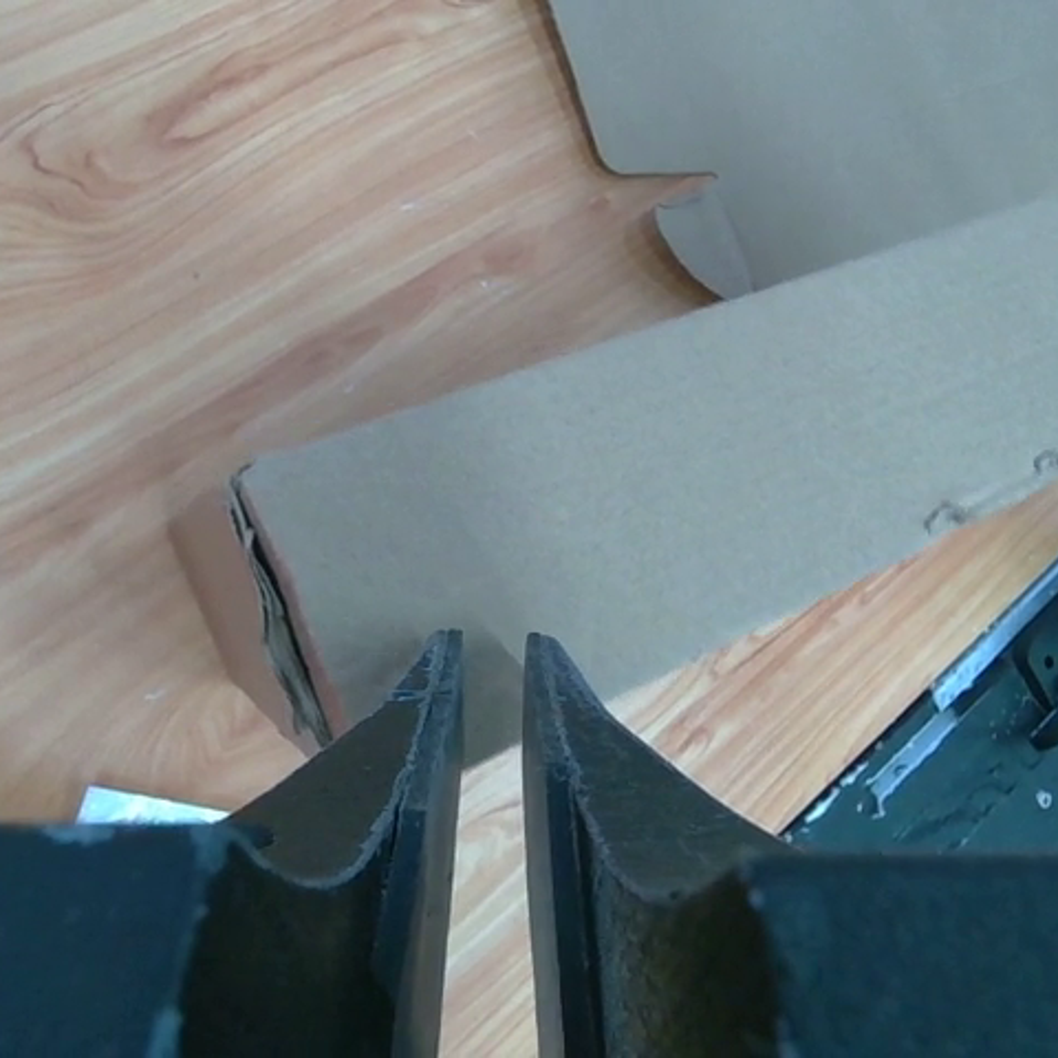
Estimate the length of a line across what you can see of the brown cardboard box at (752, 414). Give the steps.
Actual span ≈ 6.0 cm
Opposite edges: (716, 308), (815, 600)
Apparent span = √((815 − 716)² + (600 − 308)²) = 308 px
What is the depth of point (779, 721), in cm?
40.6
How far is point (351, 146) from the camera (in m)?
0.354
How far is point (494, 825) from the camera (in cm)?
35.9
